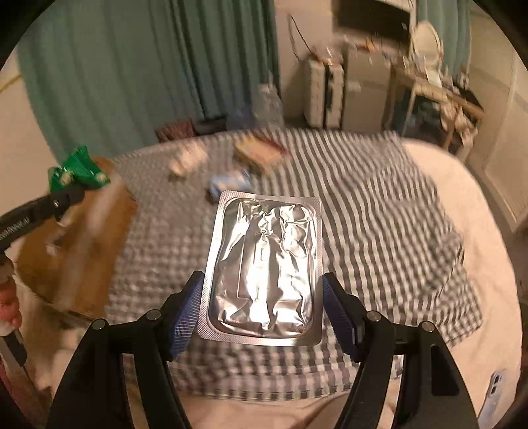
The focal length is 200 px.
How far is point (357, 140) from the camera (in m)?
0.449
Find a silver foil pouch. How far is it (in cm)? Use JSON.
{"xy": [261, 294], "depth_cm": 10.4}
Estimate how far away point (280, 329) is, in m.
0.096
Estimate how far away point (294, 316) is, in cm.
9.8
